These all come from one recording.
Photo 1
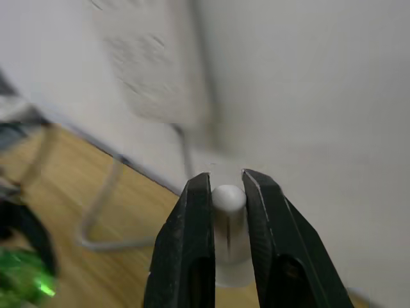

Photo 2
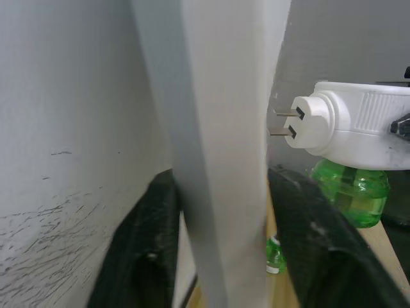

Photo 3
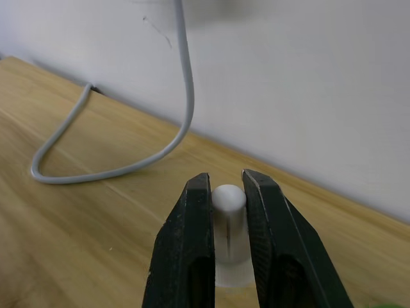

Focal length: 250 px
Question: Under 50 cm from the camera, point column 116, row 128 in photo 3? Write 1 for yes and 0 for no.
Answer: 1

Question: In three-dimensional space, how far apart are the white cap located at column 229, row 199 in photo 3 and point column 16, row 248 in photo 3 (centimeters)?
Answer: about 21 cm

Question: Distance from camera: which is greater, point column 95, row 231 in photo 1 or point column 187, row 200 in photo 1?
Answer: point column 95, row 231 in photo 1

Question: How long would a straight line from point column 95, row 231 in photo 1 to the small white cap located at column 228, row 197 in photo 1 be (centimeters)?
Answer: about 32 cm

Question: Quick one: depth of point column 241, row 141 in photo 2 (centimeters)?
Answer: about 7 cm

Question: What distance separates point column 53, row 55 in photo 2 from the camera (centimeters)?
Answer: about 7 cm

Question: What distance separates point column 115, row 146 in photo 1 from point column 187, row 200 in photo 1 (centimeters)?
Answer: about 44 cm

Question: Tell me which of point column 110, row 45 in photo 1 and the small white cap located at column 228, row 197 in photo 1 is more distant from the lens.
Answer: point column 110, row 45 in photo 1

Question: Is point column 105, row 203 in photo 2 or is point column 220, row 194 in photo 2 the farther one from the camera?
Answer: point column 105, row 203 in photo 2

